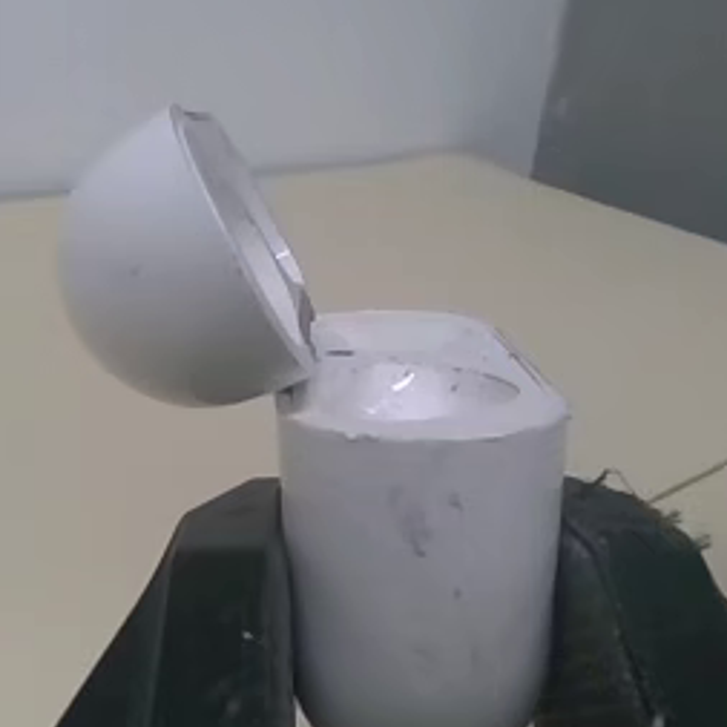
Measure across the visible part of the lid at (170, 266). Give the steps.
Actual size ≈ 1.9 cm
Endpoints: (112, 149), (238, 401)
Size in pixels = √((238 − 112)² + (401 − 149)²) = 282 px
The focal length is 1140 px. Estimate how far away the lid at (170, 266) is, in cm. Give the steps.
Depth = focal length × actual size / size in pixels = 1140 × 1.9 / 282 = 7.7 cm
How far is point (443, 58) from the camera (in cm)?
82.3
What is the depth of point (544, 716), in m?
0.08
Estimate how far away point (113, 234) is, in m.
0.07
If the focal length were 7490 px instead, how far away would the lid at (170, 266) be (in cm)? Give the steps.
Depth = focal length × actual size / size in pixels = 7490 × 1.9 / 282 = 50.5 cm
